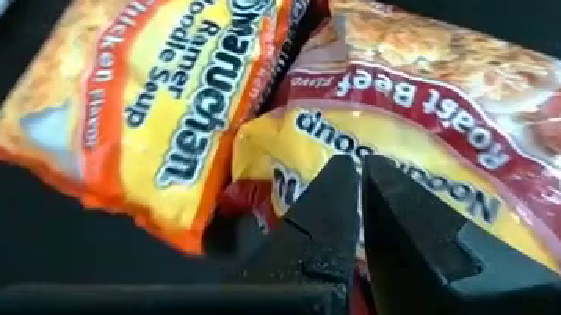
Query: After a horizontal flip of the image, would the orange chicken packet at (159, 91) sit on the right side of the red roast-beef packet at (508, 130)?
Result: yes
Query: Poking the orange chicken packet at (159, 91) so it drifts away from the red roast-beef packet at (508, 130): left or right side, as the camera sees it?
Result: right
